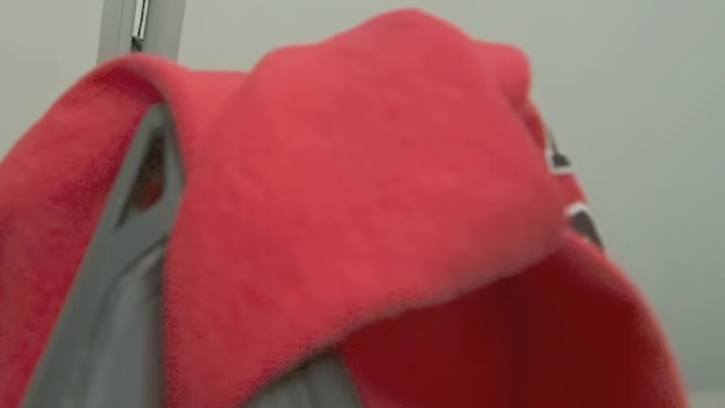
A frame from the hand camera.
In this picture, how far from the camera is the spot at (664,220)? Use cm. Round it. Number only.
100

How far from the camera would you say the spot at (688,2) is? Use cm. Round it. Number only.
88

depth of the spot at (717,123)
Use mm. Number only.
980

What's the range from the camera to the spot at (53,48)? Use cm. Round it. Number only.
57

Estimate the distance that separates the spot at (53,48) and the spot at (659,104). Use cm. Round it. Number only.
72

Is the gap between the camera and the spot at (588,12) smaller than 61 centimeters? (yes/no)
No.

